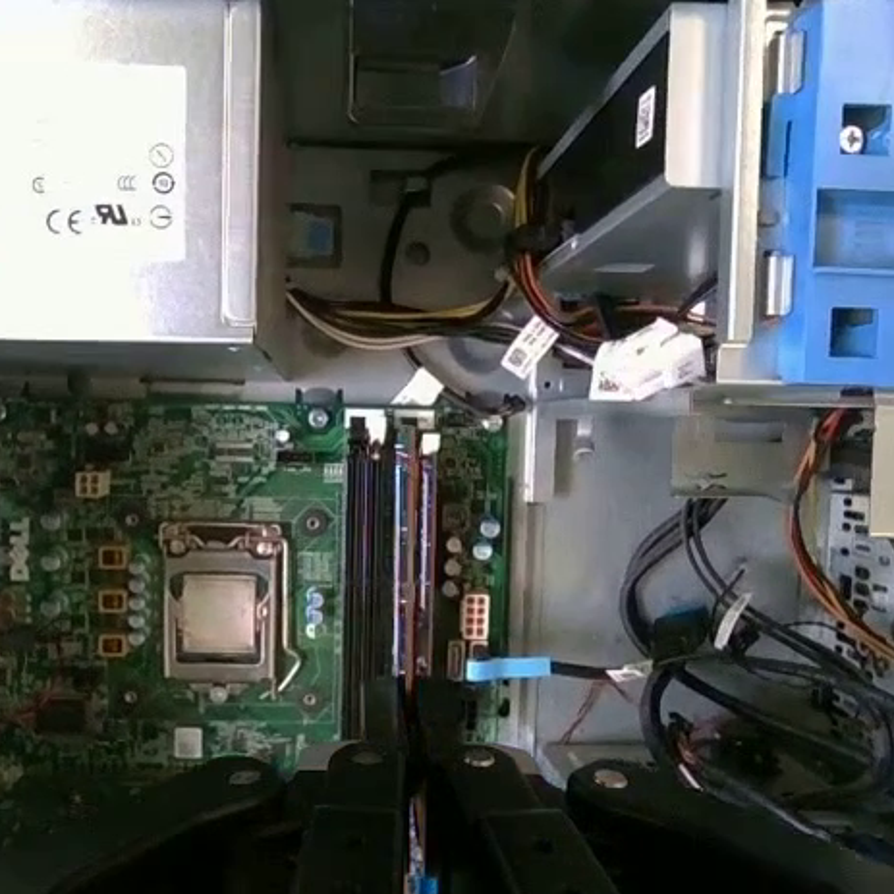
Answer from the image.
I need the width of the processor socket. 2 inches.
From this vantage point, how far off is the processor socket? 12 inches.
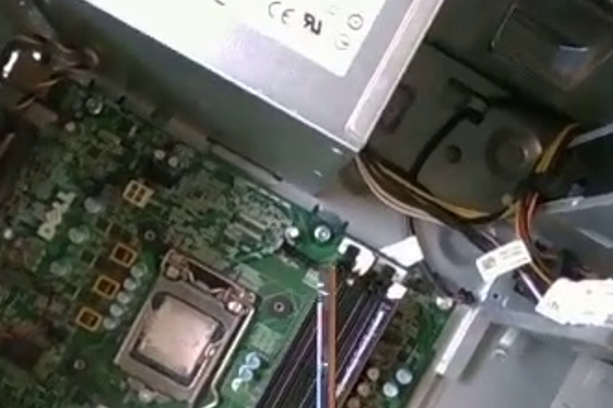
From this vantage point, how far off is the processor socket? 15 inches.
